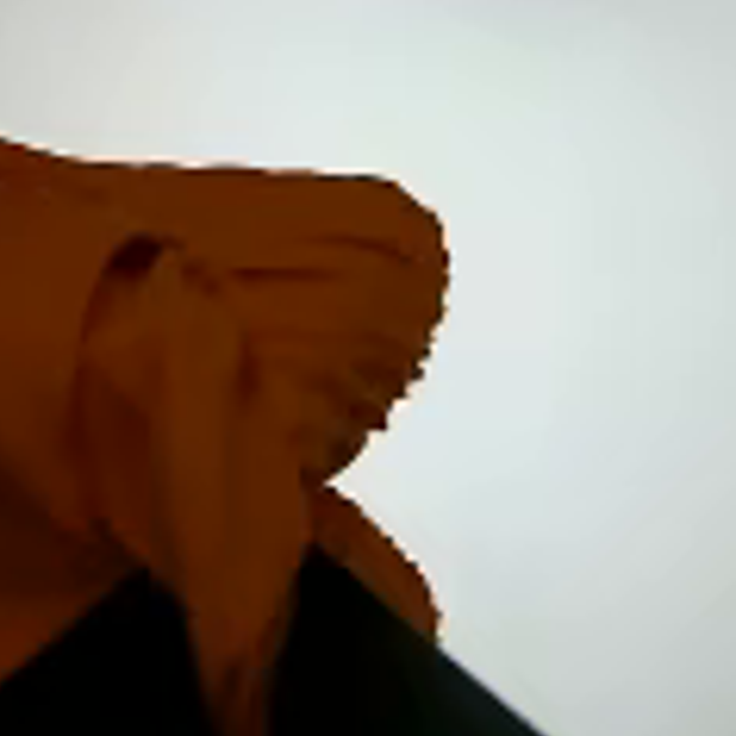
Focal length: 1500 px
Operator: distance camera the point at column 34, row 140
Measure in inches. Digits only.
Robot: 12.0
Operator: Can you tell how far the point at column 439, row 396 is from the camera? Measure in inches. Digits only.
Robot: 11.7
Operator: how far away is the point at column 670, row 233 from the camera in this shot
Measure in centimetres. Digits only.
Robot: 29.3
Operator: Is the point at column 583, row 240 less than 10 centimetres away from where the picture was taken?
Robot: Nope
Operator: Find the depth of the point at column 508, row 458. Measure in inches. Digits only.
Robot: 11.7
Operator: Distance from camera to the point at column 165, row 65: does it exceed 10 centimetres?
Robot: Yep
